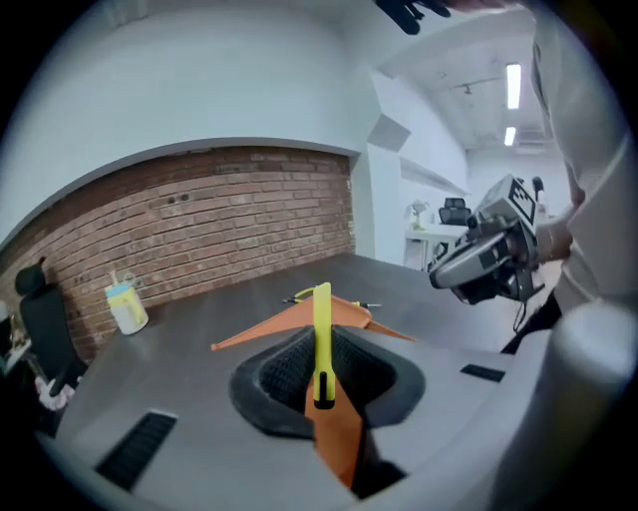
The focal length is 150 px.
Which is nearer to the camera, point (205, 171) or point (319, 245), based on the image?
point (205, 171)

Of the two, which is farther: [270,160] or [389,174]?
[389,174]

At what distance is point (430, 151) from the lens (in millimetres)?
1367

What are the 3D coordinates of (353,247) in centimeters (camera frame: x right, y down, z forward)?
(26.3, -5.7, 115.6)

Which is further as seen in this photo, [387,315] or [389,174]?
[389,174]

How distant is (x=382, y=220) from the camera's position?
99.1 centimetres

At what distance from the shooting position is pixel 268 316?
0.377 meters

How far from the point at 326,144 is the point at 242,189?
0.529m

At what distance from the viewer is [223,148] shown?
584 millimetres

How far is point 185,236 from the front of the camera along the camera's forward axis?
56.8cm

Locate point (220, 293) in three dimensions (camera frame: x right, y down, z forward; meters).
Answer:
(-0.391, 0.157, 0.521)

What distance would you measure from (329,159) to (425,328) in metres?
1.043

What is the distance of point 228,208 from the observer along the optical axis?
0.660 metres

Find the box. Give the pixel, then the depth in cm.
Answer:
[290,319], 25.8 cm

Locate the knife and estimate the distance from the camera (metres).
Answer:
[321,329], 0.106 metres

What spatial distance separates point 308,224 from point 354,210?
39.4cm

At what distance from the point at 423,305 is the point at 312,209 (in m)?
0.778

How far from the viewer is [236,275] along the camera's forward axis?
73.1 centimetres

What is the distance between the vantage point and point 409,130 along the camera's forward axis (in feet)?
2.666
